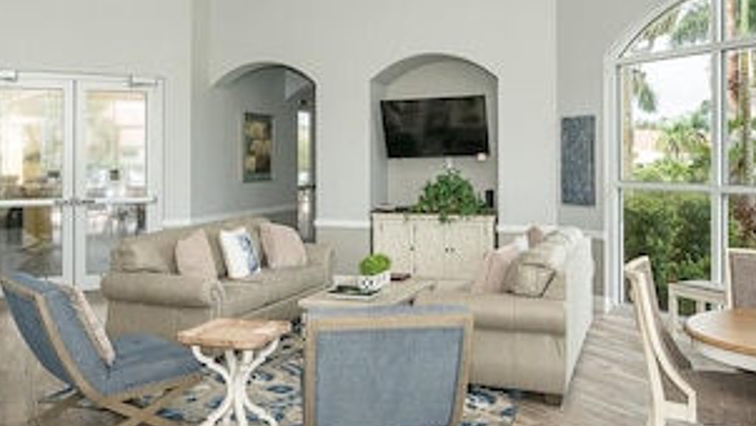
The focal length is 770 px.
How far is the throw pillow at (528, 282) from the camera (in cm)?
446.9
